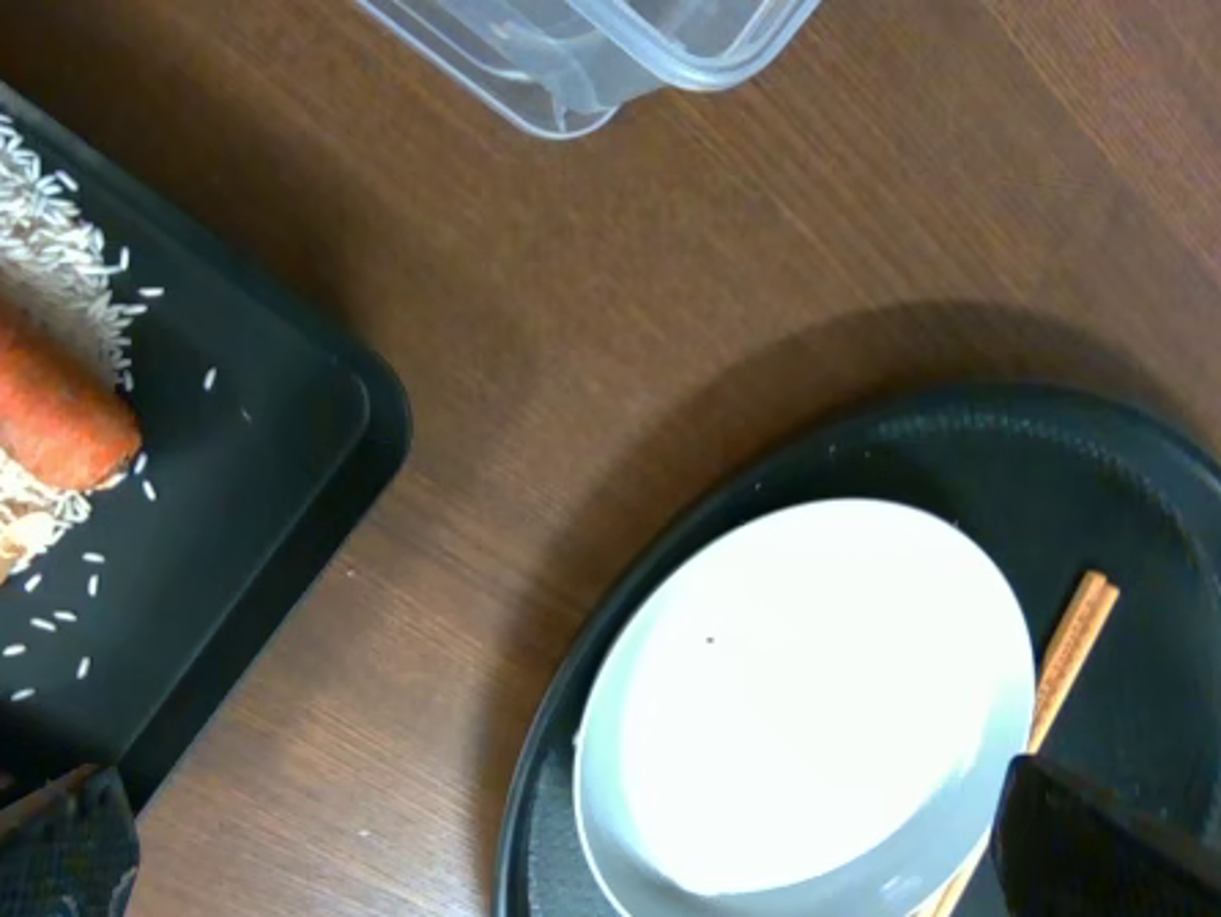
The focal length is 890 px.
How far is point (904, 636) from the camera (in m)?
0.35
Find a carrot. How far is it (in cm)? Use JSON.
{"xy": [61, 422], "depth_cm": 22.8}
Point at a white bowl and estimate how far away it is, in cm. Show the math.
Location: (808, 713)
Opposite edges: (624, 913), (984, 552)
Span in pixels = sqrt((984 - 624)**2 + (913 - 552)**2) = 510 px
Physical span ~ 19.0 cm
Distance = focal length * physical span / span in pixels = 890 * 19.0 / 510 = 33.2 cm
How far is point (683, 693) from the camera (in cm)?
32.6
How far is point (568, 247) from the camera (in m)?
0.29
